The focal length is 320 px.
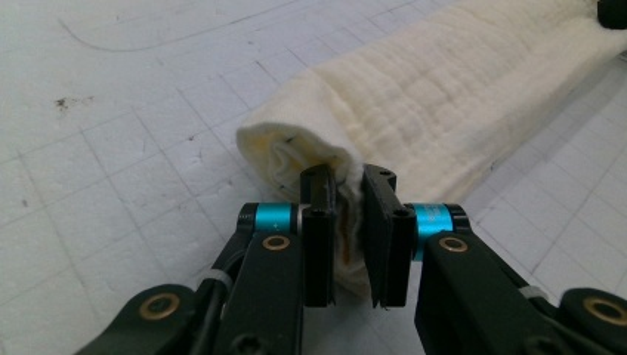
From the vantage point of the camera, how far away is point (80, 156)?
117mm

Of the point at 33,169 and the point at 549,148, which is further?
the point at 549,148

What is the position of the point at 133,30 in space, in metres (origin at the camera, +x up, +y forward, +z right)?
(0.072, 0.157, -0.089)

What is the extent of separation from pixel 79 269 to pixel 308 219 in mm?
76

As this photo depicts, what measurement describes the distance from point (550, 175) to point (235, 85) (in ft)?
0.50

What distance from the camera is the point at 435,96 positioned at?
0.14 metres

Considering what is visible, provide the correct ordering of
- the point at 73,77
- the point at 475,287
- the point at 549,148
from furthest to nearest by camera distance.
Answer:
the point at 549,148 → the point at 73,77 → the point at 475,287

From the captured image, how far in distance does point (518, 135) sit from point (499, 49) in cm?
5.1

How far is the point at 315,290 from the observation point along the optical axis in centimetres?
7.8

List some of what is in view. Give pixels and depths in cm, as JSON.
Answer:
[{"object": "bunched cloth", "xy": [444, 95], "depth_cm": 14.1}]

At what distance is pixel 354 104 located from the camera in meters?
0.12

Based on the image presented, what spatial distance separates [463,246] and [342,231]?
0.04 m

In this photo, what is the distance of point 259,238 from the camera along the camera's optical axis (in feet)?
0.23

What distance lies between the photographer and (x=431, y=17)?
172mm

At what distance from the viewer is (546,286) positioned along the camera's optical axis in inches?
4.61

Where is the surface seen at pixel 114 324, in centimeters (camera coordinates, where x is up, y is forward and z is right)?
(-2.4, 5.1, -3.2)

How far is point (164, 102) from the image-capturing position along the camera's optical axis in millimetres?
136

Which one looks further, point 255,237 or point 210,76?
point 210,76
